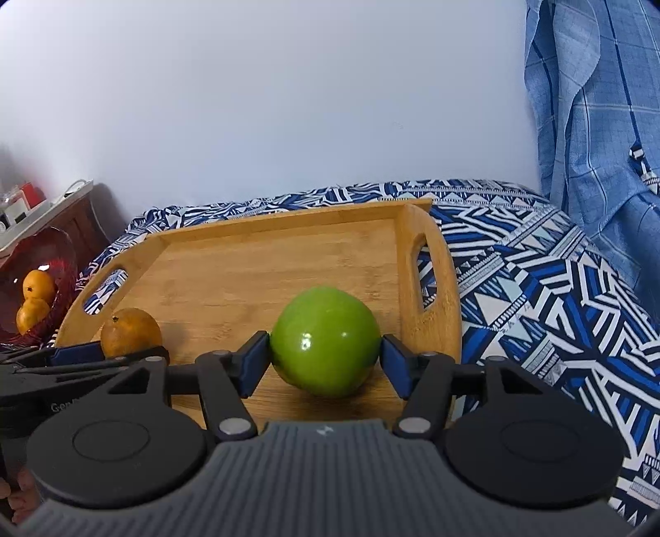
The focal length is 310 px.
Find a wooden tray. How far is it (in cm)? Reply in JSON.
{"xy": [214, 284], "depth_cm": 28.5}
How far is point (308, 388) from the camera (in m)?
0.120
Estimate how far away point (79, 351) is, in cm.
17.4
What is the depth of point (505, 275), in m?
0.237
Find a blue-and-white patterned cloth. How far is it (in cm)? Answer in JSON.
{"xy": [541, 300], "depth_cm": 20.5}
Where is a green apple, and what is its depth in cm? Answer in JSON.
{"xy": [326, 336], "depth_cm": 11.5}
